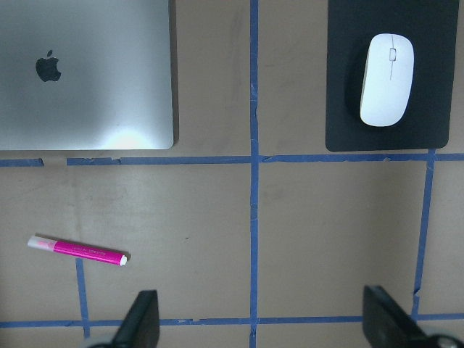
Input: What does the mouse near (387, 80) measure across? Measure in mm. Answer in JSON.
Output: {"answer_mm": 60}
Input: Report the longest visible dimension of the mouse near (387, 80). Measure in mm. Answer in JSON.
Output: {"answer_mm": 113}
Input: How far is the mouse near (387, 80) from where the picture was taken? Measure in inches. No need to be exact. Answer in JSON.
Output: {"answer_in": 16}
